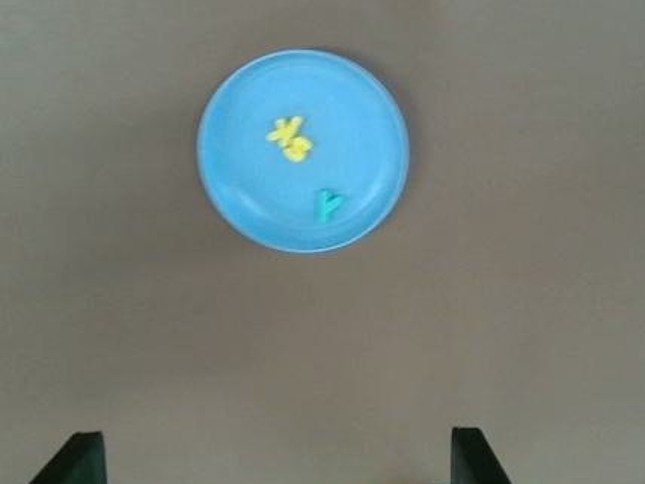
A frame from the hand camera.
farther from lens, the blue plate at (255, 107) or pixel (369, 320) ... pixel (369, 320)
